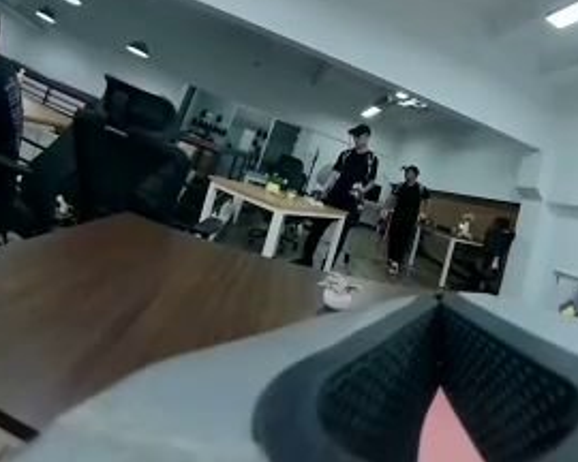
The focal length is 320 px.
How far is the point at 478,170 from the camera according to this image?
439.5cm

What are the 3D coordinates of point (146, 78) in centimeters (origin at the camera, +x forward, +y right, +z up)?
(502.1, -241.2, 223.0)

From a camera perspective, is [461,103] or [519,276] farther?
[519,276]

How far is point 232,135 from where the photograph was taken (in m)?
5.47

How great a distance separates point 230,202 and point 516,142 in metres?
3.97

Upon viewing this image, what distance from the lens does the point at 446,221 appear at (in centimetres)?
517.1

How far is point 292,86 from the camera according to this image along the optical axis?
16.831 feet

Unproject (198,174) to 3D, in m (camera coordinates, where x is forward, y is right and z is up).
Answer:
(3.593, -0.969, 0.560)

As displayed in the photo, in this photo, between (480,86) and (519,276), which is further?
(519,276)

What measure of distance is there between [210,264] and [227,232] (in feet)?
11.03

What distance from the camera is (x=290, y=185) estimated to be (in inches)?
137.25

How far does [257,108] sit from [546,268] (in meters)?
4.81

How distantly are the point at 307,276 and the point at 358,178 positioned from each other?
2704 millimetres

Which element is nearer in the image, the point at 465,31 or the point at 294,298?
the point at 294,298

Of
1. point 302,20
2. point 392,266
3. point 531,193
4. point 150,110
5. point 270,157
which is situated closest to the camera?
point 150,110

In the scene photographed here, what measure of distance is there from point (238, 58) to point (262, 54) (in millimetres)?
388

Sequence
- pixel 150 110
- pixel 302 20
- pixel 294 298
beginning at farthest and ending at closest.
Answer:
pixel 302 20 > pixel 150 110 > pixel 294 298

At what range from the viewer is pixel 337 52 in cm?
269.3

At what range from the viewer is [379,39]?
266.7cm

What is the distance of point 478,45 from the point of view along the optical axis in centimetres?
266.9

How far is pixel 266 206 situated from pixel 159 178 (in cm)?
130.1

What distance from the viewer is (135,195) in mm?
1254

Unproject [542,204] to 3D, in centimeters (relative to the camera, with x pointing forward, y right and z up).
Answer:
(299.6, 287.0, 15.0)
